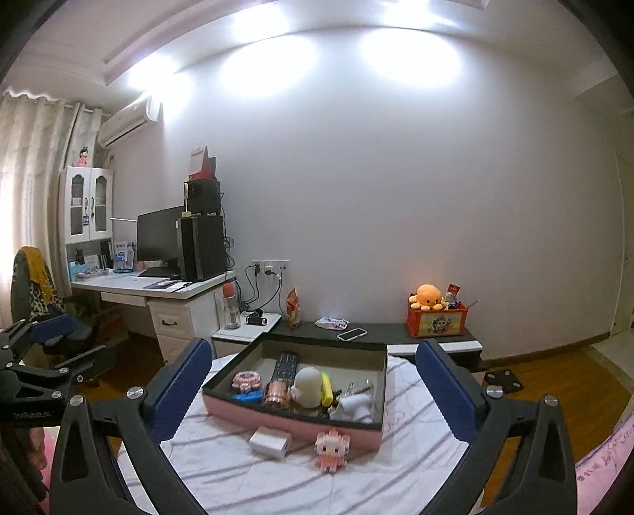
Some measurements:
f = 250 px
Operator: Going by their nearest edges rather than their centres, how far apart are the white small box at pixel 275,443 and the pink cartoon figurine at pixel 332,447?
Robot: 40 mm
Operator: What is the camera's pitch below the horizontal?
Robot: 9 deg
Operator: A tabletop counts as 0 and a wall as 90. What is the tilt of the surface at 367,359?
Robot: 69 deg
